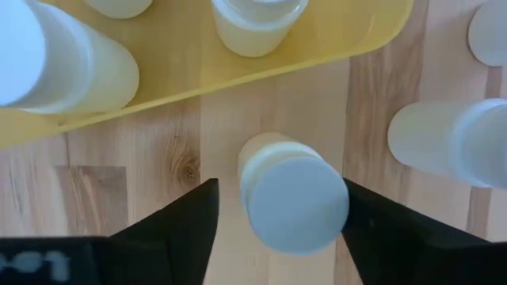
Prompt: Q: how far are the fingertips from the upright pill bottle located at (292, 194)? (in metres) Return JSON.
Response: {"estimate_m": 0.024}

